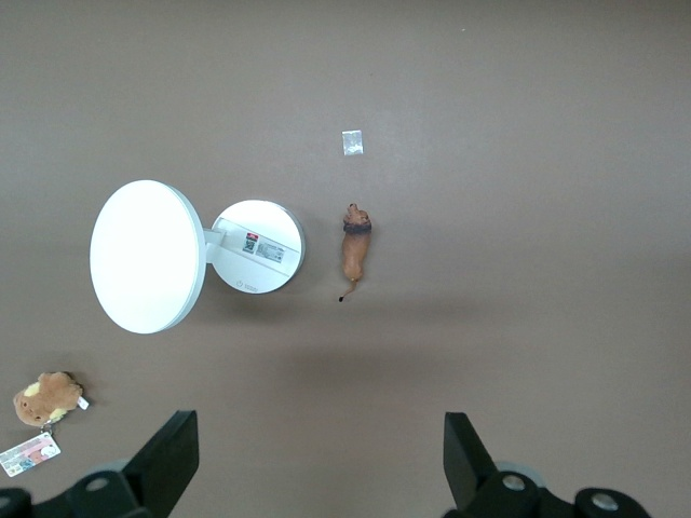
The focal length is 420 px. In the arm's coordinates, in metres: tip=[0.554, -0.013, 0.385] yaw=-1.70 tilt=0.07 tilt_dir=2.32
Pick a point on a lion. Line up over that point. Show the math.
Lion: at (354, 248)
Where the gripper would land: (353, 273)
Offset right in the image: about 0.004 m
Offset up in the image: about 0.033 m
Image right, in the arm's axes = (cos(yaw), sin(yaw)) = (cos(-1.70), sin(-1.70)) = (-0.129, -0.992)
Image up, in the arm's axes = (-sin(yaw), cos(yaw)) = (0.992, -0.129)
Move = offset right * image right + offset up * image up = 0.004 * (-0.129, -0.992) + 0.033 * (0.992, -0.129) = (0.032, -0.008) m
New position = tip + move = (0.554, -0.013) + (0.032, -0.008) = (0.586, -0.021) m
Distance to move = sqrt(0.032^2 + (-0.008)^2) = 0.033 m
Lined up before moving (within 0.02 m)? 0.033 >= 0.02, so no
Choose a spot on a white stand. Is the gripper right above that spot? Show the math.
White stand: at (259, 245)
Where the gripper would land: (353, 273)
Offset right in the image: about -0.117 m
Offset up in the image: about 0.037 m
Image right, in the arm's axes = (cos(yaw), sin(yaw)) = (cos(-1.70), sin(-1.70)) = (-0.129, -0.992)
Image up, in the arm's axes = (-sin(yaw), cos(yaw)) = (0.992, -0.129)
Move = offset right * image right + offset up * image up = -0.117 * (-0.129, -0.992) + 0.037 * (0.992, -0.129) = (0.052, 0.111) m
New position = tip + move = (0.554, -0.013) + (0.052, 0.111) = (0.606, 0.098) m
Distance to move = sqrt(0.052^2 + 0.111^2) = 0.123 m
Lined up (within 0.02 m)? 0.123 >= 0.02, so no
